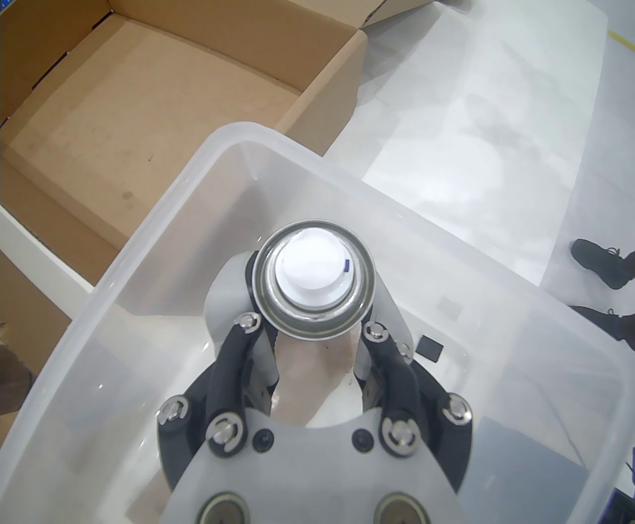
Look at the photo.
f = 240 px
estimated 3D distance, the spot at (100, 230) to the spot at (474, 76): 36.7 centimetres
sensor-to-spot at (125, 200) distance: 19.1 centimetres
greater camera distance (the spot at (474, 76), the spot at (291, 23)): the spot at (474, 76)
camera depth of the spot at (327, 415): 16.2 centimetres
